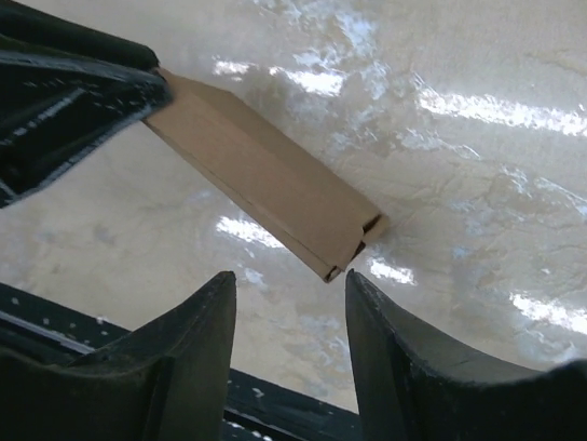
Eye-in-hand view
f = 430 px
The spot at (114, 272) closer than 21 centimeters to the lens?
No.
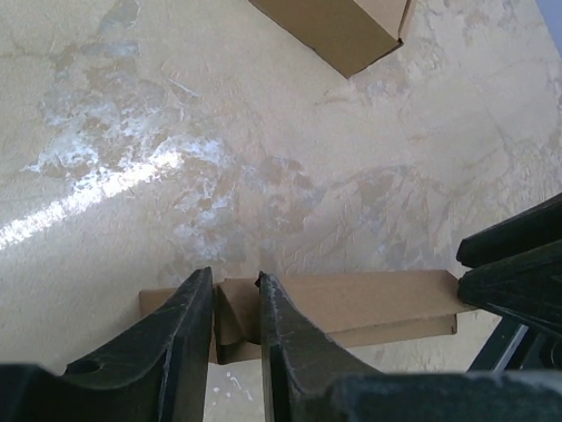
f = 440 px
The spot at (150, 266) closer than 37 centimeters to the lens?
Yes.
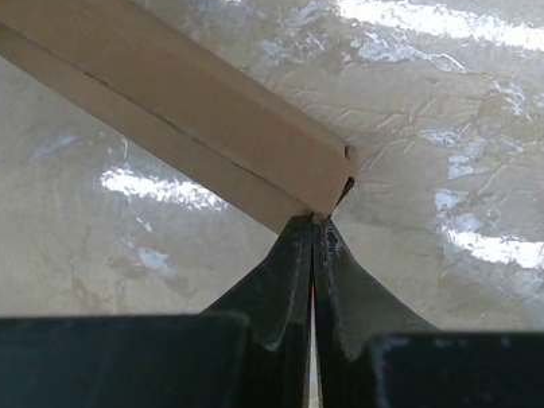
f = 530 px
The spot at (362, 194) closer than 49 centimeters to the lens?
Yes.
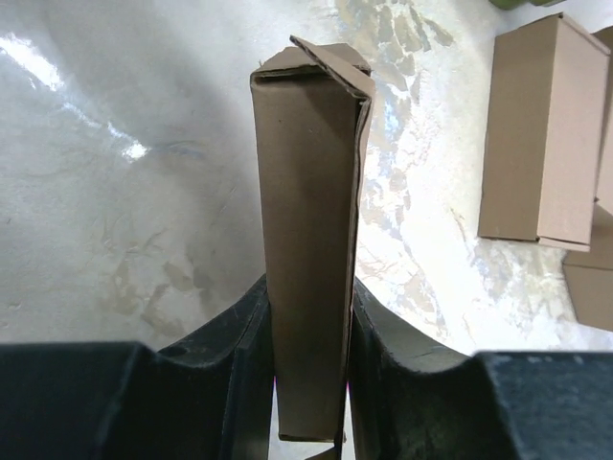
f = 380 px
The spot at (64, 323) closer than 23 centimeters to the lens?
Yes.
